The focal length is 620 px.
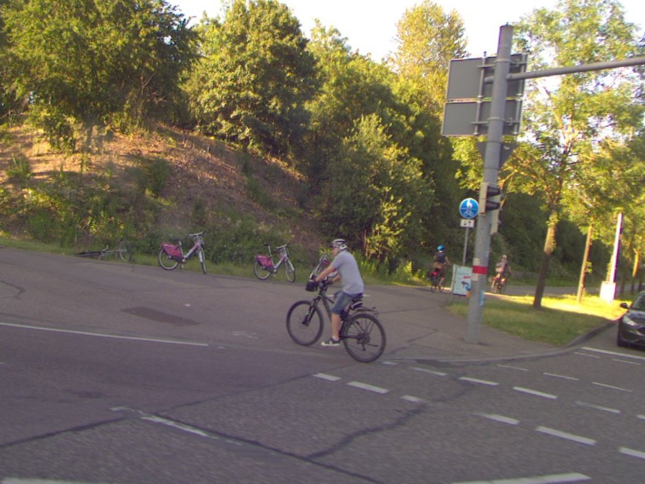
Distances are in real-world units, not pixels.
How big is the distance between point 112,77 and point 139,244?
8.25 metres

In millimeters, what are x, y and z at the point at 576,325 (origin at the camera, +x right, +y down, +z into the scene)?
(7044, 2249, 18436)

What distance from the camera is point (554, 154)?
21049 mm

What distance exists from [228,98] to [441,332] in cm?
2225

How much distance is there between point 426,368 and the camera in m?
9.50

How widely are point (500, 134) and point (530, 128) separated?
11083mm

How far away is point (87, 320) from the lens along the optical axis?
9.07 metres

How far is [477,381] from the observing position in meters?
8.85

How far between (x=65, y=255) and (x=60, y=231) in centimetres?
308

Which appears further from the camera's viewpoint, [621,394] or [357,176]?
[357,176]

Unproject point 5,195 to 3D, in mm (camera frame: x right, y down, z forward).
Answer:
(-11133, -1568, 20481)

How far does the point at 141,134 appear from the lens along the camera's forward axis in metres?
26.9

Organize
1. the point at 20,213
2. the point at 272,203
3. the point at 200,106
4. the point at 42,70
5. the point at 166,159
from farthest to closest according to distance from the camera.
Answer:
the point at 200,106 > the point at 272,203 > the point at 166,159 > the point at 42,70 > the point at 20,213

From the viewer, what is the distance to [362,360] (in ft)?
30.3

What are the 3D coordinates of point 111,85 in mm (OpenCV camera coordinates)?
(-8368, -5988, 23588)

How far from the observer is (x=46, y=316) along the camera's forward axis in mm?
8831

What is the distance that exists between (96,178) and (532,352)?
15.2 metres

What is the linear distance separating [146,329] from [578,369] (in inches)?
297

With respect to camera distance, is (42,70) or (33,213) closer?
(33,213)

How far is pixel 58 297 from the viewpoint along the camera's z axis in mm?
10321

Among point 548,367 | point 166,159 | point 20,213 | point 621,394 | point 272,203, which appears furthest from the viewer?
point 272,203

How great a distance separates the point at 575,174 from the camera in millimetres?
22110
